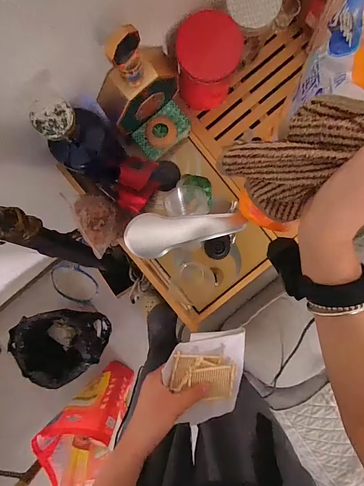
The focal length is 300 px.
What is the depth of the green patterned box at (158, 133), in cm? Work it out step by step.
Edges: (141, 150), (184, 114)
True span ≈ 10.3 cm
Apparent span = sqrt((184 - 141)^2 + (150 - 114)^2) = 56 px
Distance from the camera = focal length * true span / apparent span = 300 * 10.3 / 56 = 55.2 cm
